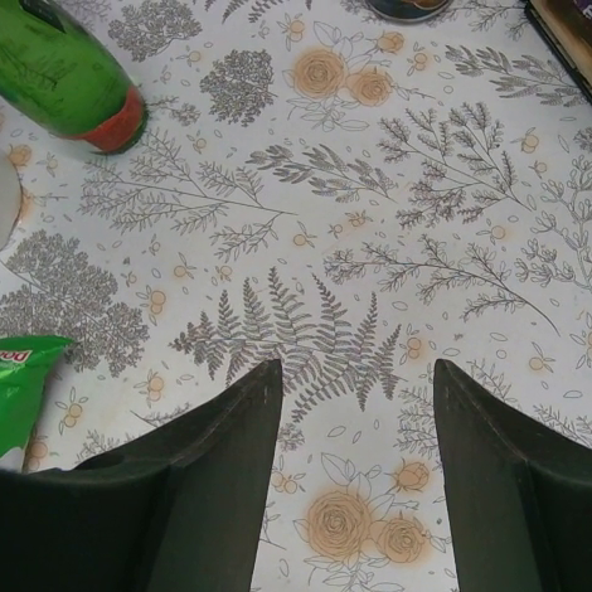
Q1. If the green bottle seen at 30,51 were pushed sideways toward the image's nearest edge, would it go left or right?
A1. Left.

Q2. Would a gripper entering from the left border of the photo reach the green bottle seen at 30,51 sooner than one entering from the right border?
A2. Yes.

